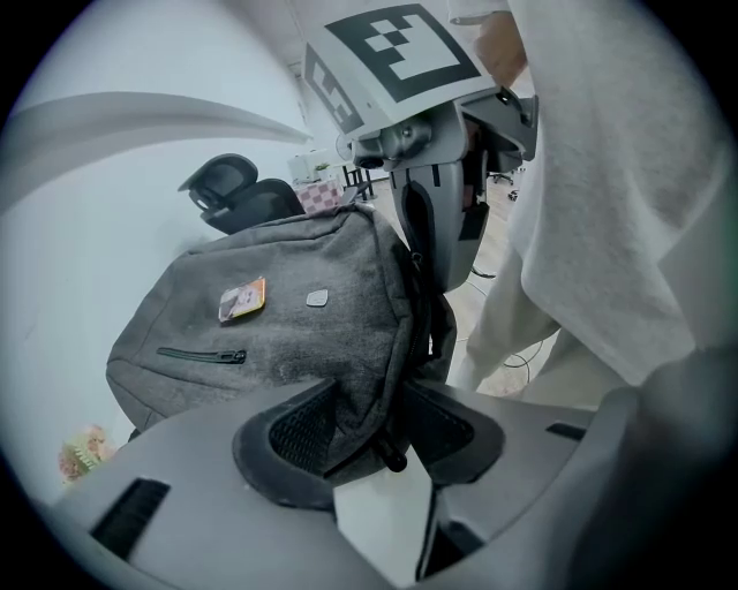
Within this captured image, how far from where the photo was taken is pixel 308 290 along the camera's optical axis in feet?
0.532

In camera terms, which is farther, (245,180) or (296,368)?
(245,180)

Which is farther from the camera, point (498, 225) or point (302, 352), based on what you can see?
point (498, 225)

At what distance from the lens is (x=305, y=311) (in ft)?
0.483

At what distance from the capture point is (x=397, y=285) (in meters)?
0.125

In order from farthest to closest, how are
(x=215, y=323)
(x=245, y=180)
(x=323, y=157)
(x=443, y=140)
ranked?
(x=323, y=157), (x=245, y=180), (x=215, y=323), (x=443, y=140)

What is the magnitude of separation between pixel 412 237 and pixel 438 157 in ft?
0.236

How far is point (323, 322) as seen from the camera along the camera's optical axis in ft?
0.446

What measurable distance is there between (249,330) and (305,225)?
0.150 m

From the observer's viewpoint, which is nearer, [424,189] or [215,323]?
[424,189]

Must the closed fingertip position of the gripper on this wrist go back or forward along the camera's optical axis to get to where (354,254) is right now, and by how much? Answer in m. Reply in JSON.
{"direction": "forward", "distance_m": 0.065}

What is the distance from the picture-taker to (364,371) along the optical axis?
0.332 feet

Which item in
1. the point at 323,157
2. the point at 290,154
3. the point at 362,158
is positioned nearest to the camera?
the point at 362,158

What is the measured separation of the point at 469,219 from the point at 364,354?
104 millimetres

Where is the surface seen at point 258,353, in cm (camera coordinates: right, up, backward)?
(-9.1, -4.8, -12.3)

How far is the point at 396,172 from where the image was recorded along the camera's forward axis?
119 mm

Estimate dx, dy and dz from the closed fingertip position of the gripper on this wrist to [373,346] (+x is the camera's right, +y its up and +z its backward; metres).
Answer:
(-0.007, 0.019, -0.003)

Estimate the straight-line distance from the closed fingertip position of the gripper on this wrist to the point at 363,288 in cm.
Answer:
7.0

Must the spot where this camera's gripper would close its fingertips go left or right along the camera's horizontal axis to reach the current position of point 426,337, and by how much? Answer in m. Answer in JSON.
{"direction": "right", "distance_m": 0.032}

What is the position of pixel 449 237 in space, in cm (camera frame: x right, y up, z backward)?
(4.6, 3.4, -9.6)

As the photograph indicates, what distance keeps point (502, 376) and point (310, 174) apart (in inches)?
88.01

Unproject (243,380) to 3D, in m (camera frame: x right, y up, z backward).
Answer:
(-0.097, -0.067, -0.108)

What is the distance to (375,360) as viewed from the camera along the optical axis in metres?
0.105

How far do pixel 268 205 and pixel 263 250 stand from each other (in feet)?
1.702

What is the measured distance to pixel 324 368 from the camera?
0.353 feet

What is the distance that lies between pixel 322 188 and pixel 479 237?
5.890 feet

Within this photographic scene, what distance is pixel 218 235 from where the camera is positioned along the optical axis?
0.781 meters
